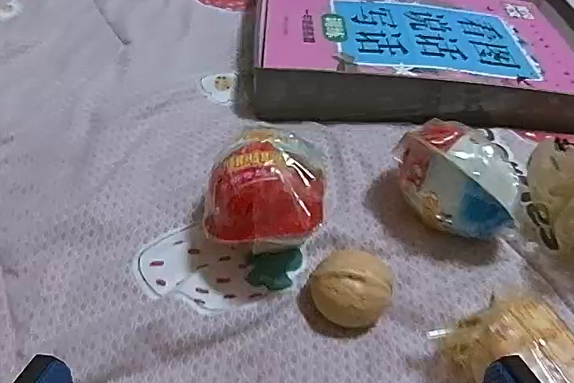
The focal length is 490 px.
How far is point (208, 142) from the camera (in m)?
0.281
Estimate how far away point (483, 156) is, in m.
0.216
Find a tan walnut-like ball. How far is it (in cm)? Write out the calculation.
Pixel: (349, 284)
Opposite edges: (320, 264), (383, 311)
Size in pixels = √((383 − 320)² + (311 − 264)²) = 79 px
Real size ≈ 3.3 cm
Distance from the camera = focal length × real size / size in pixels = 490 × 3.3 / 79 = 20.5 cm
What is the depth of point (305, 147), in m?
0.213
